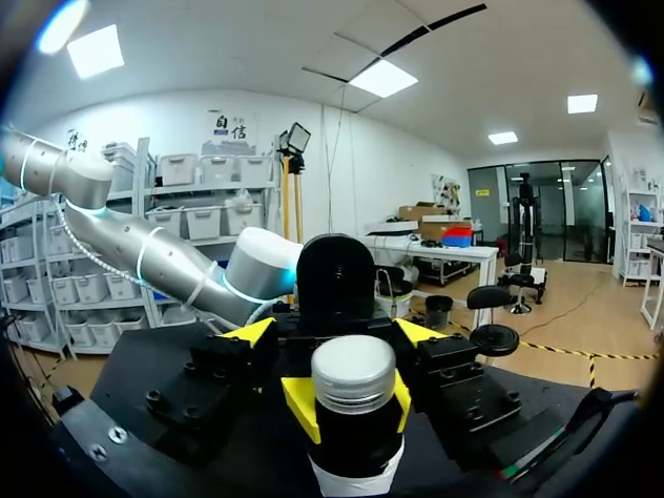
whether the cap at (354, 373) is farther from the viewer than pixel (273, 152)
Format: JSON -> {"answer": false}
